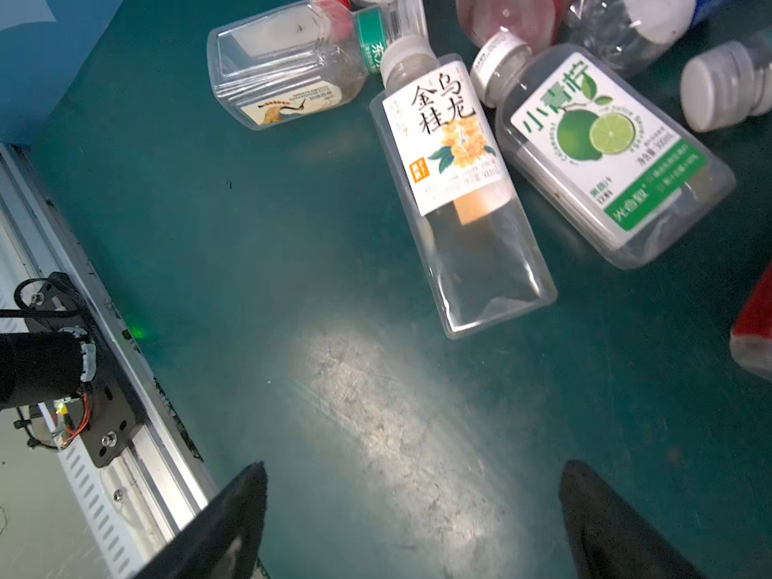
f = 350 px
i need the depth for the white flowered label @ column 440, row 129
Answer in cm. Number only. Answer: 21.6
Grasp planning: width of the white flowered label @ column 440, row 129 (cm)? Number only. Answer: 5.6
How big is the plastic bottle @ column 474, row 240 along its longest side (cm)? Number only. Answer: 19.8
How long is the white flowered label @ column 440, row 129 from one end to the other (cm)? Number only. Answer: 8.1
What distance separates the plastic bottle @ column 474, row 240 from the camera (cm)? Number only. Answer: 20.5
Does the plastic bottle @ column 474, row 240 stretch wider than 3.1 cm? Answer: Yep
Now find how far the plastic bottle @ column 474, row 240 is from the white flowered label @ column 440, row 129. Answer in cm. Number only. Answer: 6.9
